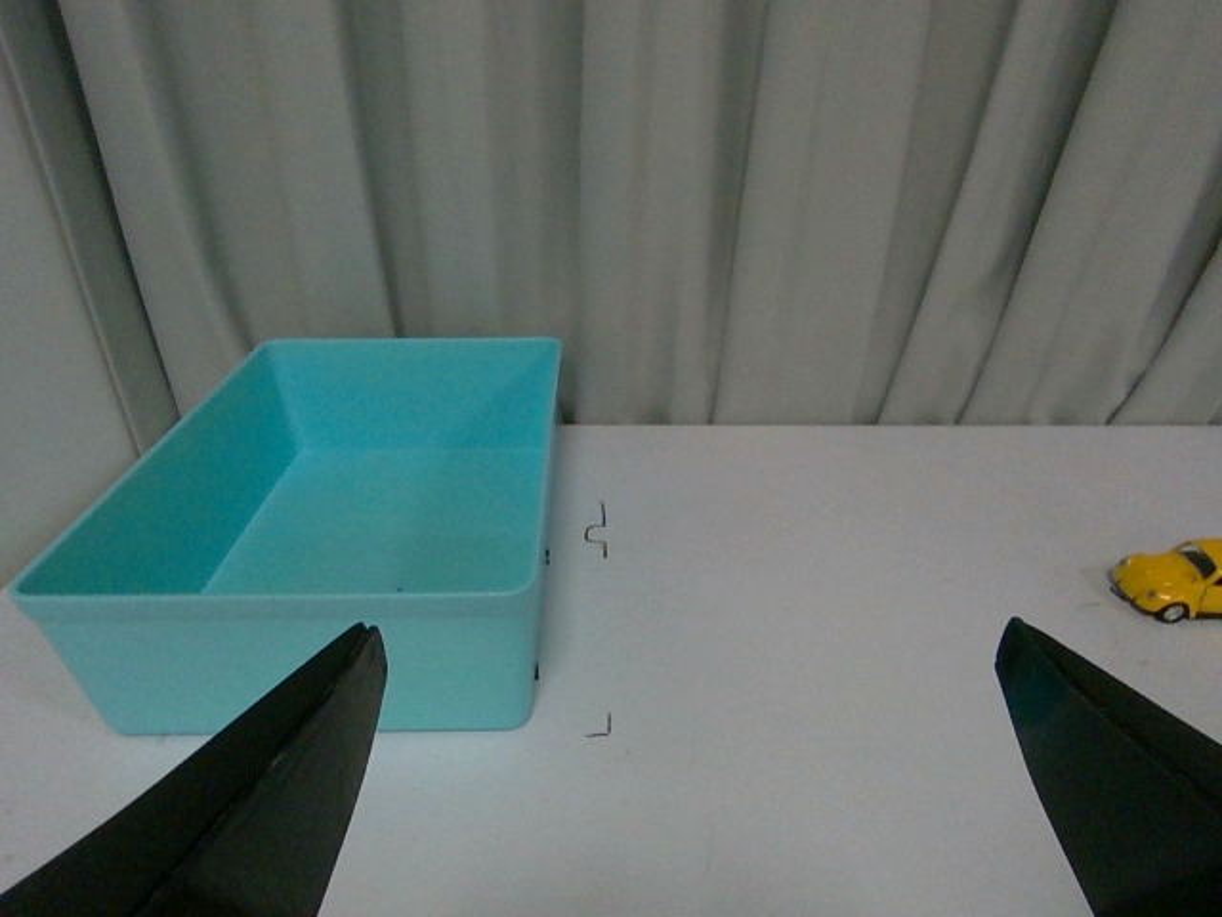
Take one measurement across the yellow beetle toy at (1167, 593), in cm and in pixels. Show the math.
Real size ≈ 4.5 cm
Opposite edges: (1164, 551), (1170, 621)
Size in pixels = sqrt((1170 - 1164)^2 + (621 - 551)^2) = 70 px
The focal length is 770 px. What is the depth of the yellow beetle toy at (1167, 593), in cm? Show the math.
Distance = focal length * real size / size in pixels = 770 * 4.5 / 70 = 49.5 cm
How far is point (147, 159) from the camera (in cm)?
50.8
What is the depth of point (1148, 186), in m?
0.545
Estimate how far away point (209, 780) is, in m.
0.071
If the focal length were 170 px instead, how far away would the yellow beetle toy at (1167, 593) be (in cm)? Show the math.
Distance = focal length * real size / size in pixels = 170 * 4.5 / 70 = 10.9 cm
